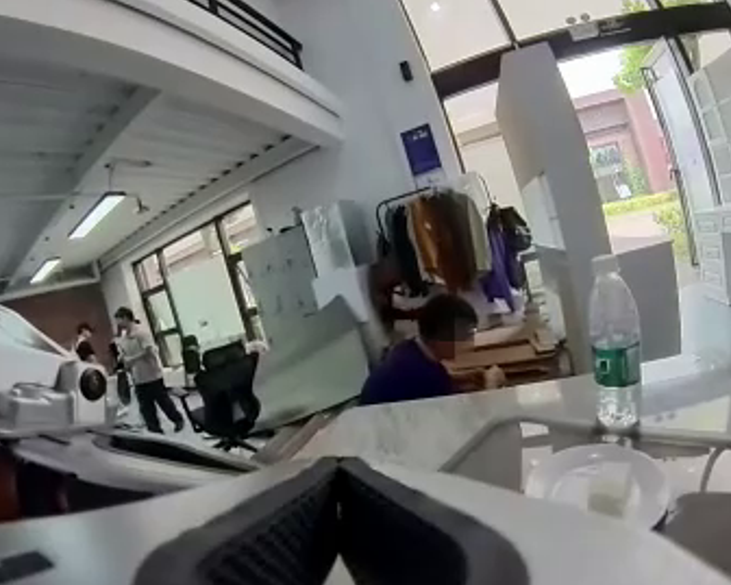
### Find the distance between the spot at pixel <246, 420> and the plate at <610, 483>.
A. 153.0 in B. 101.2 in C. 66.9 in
B

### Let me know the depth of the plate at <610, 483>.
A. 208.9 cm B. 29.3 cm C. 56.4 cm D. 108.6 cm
B

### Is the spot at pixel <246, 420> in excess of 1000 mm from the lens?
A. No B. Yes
B

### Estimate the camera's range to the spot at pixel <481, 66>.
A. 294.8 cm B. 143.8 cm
A

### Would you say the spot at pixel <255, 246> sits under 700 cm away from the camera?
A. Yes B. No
A

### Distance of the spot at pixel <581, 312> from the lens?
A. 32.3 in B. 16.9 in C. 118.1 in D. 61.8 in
D

